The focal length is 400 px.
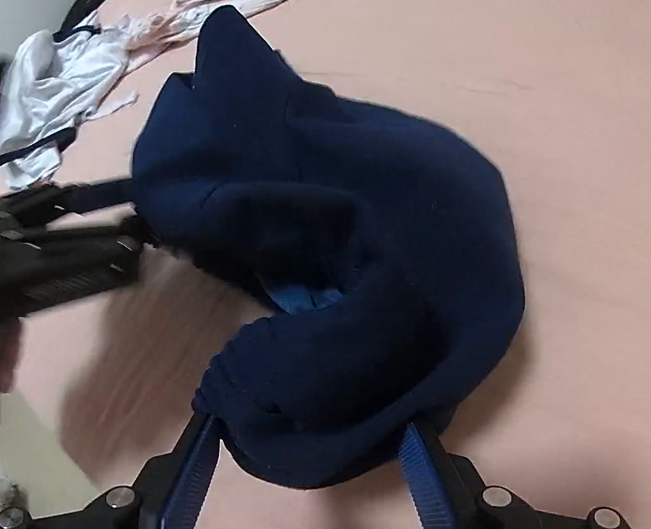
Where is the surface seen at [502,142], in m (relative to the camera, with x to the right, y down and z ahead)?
(0.115, -0.082, 0.231)

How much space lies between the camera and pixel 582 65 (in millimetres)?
237

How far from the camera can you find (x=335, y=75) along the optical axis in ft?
1.01

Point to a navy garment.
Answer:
[331,229]

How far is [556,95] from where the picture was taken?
0.764 feet

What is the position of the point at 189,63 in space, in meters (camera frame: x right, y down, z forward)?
(-0.154, -0.240, 0.402)

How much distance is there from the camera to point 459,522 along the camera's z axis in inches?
2.61

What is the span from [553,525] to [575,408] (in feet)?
0.40

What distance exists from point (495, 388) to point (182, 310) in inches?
7.79

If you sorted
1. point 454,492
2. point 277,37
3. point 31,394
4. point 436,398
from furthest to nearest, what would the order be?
point 277,37
point 31,394
point 436,398
point 454,492

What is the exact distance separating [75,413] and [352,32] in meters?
0.41

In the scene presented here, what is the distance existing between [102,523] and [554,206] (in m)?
0.25

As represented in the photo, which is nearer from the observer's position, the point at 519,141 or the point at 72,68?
the point at 519,141

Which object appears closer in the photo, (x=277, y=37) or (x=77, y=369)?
(x=77, y=369)

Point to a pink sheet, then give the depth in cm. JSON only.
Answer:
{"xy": [536, 63], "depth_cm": 25.0}

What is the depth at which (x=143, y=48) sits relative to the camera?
43.3cm

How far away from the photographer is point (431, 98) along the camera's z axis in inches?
10.40

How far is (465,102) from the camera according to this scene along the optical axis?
0.25m

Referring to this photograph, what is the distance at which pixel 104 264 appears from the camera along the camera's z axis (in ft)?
0.45
